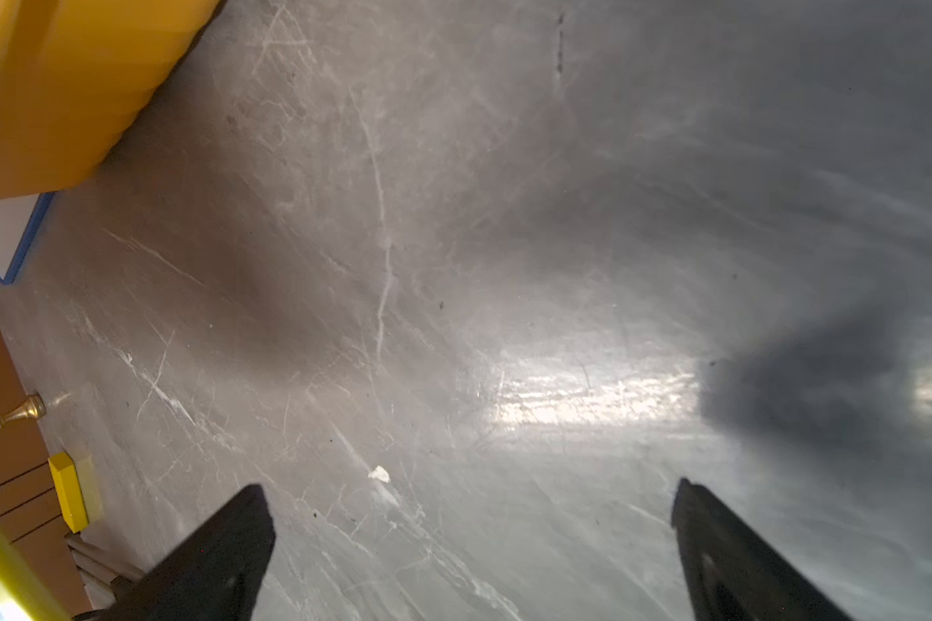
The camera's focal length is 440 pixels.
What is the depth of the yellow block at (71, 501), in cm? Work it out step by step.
Physical span ≈ 9.5 cm
Edge pixels: (58, 453), (79, 531)
Apparent span = √((79 − 58)² + (531 − 453)²) = 81 px
Distance = focal length × physical span / apparent span = 440 × 9.5 / 81 = 51.6 cm
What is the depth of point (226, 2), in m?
0.18
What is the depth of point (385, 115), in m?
0.15
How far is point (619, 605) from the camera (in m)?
0.14
